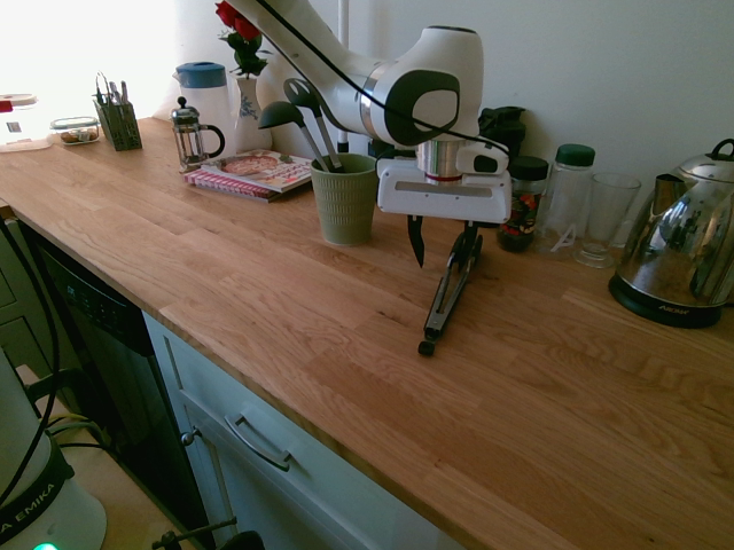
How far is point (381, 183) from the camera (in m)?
0.68
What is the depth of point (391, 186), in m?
0.68
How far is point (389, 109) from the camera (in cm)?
50.8
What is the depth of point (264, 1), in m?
0.40
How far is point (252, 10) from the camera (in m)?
0.41
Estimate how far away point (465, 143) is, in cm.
59.5
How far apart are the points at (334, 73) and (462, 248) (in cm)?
31.1
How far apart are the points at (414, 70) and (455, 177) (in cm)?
17.0
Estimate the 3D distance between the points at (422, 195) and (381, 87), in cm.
19.4
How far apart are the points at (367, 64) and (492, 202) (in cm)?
24.9
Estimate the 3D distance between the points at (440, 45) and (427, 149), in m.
0.13
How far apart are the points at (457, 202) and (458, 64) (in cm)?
18.7
